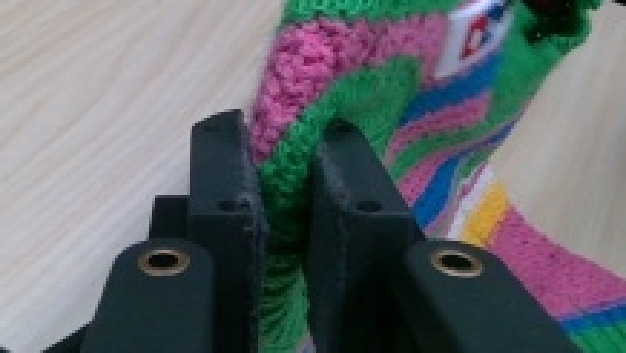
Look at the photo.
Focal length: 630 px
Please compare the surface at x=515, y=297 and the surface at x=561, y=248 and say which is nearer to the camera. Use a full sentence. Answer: Between the surface at x=515, y=297 and the surface at x=561, y=248, the one more in the foreground is the surface at x=515, y=297.
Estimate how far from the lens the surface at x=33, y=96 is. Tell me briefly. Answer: The surface at x=33, y=96 is at a depth of 11.0 in.
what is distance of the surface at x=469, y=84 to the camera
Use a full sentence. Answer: The picture puts the surface at x=469, y=84 at a depth of 5.7 in.
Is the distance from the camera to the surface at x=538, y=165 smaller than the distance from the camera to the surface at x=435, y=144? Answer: nope
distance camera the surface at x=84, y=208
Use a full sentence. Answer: The estimated depth of the surface at x=84, y=208 from the camera is 9.7 in.
